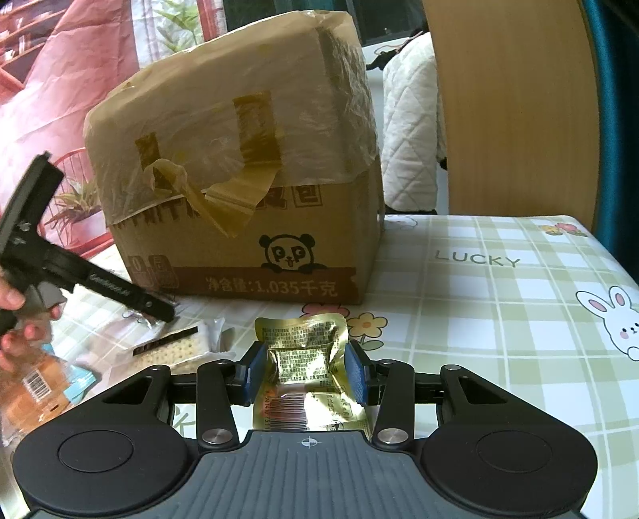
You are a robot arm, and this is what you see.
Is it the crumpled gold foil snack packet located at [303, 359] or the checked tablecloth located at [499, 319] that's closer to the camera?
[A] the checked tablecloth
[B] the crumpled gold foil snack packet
[B] the crumpled gold foil snack packet
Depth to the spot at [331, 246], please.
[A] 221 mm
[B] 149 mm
[A] 221 mm
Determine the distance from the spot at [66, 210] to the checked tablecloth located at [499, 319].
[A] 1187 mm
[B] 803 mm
[A] 1187 mm
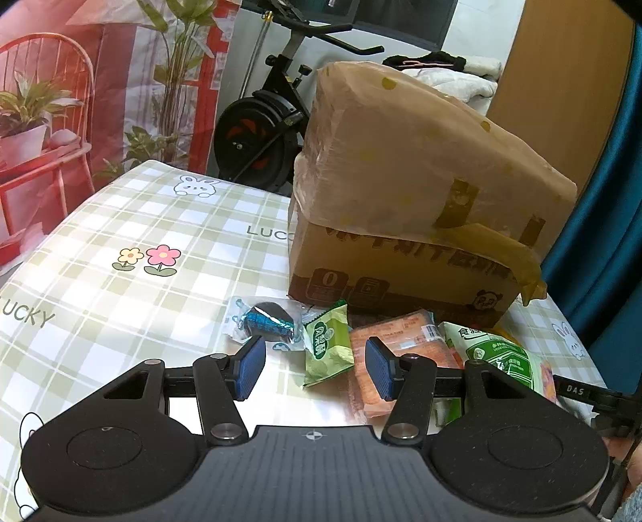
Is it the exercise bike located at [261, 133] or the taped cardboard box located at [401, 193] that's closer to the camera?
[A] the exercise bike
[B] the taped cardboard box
[B] the taped cardboard box
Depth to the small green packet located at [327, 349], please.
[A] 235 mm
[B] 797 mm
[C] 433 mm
[A] 235 mm
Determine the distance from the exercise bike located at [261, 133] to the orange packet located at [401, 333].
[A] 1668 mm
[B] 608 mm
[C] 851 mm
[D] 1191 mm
[D] 1191 mm
